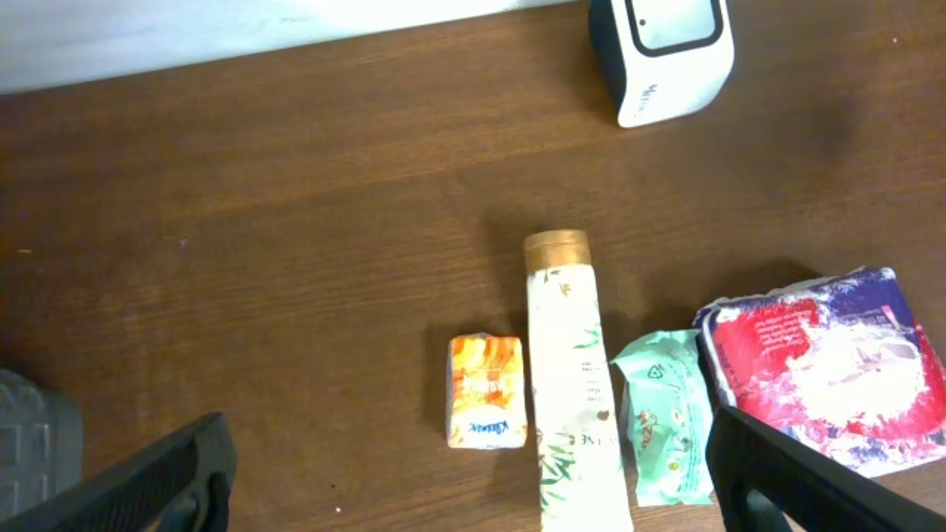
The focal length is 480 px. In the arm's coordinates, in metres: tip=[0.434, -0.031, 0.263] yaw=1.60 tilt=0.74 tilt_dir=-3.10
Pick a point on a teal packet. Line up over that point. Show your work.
Teal packet: at (665, 405)
Where the gripper would land: (473, 417)
Offset right in the picture ≈ 0.126 m
Offset up in the picture ≈ 0.009 m
Picture right, in the arm's axes = (cos(yaw), sin(yaw)) = (cos(1.60), sin(1.60)) = (-0.029, 1.000)
Picture up, in the arm's axes = (-sin(yaw), cos(yaw)) = (-1.000, -0.029)
Move = offset right * picture right + offset up * picture up = 0.126 * (-0.029, 1.000) + 0.009 * (-1.000, -0.029) = (-0.013, 0.126) m
New position = tip + move = (0.434, -0.031) + (-0.013, 0.126) = (0.421, 0.095) m
Distance to move = sqrt((-0.013)^2 + 0.126^2) = 0.127 m
Lined up before the move (within 0.02 m)? 0.127 >= 0.02, so no
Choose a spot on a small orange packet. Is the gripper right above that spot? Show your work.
Small orange packet: at (488, 421)
Where the gripper would land: (473, 417)
Offset right in the picture ≈ 0.010 m
Offset up in the picture ≈ -0.002 m
Picture right, in the arm's axes = (cos(yaw), sin(yaw)) = (cos(1.60), sin(1.60)) = (-0.029, 1.000)
Picture up, in the arm's axes = (-sin(yaw), cos(yaw)) = (-1.000, -0.029)
Move = offset right * picture right + offset up * picture up = 0.010 * (-0.029, 1.000) + (-0.002) * (-1.000, -0.029) = (0.002, 0.010) m
New position = tip + move = (0.434, -0.031) + (0.002, 0.010) = (0.436, -0.021) m
Distance to move = sqrt(0.002^2 + 0.010^2) = 0.010 m
Lined up (within 0.02 m)? 0.010 < 0.02, so yes
